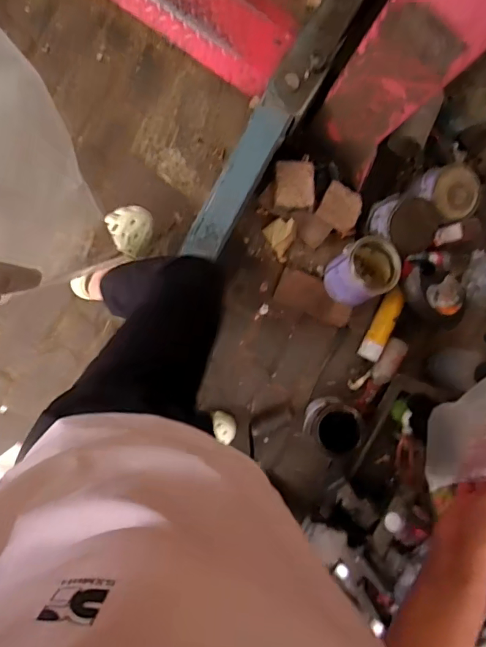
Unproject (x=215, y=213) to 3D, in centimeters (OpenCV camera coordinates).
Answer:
(-7.2, -28.4, 119.8)

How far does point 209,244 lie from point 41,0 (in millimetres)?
794

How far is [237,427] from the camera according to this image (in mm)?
1369

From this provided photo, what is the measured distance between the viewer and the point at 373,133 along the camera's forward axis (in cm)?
108.8

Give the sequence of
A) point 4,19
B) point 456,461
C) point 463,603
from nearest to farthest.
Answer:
point 463,603 < point 456,461 < point 4,19

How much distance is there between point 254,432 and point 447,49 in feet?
3.424

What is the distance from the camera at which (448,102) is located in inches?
51.25

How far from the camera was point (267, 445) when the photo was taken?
4.715 ft

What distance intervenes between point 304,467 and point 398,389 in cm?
35.8

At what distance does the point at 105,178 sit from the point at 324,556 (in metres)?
1.154

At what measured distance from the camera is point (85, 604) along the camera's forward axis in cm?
18.9

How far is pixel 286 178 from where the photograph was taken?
1.241 m

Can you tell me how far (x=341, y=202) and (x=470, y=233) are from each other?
0.421 m

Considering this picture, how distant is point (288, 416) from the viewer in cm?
139.0

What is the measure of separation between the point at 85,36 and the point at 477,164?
3.791ft

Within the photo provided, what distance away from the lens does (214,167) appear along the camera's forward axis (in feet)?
4.280

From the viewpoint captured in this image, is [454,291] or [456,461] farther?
[454,291]

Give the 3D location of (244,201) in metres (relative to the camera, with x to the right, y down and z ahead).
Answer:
(0.004, -0.314, 1.196)

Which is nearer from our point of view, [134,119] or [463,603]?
[463,603]

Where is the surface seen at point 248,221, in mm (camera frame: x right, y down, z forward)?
(15, -287, 1312)

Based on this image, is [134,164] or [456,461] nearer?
[456,461]

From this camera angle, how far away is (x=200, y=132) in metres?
1.302

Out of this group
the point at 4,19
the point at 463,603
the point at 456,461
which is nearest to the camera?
the point at 463,603
